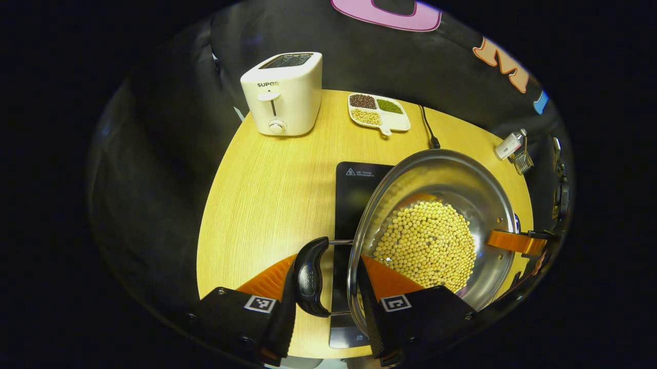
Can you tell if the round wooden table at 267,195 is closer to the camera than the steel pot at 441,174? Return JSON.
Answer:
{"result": false}
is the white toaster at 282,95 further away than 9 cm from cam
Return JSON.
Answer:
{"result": true}
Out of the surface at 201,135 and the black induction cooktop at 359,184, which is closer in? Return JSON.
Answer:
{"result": "black induction cooktop at 359,184"}
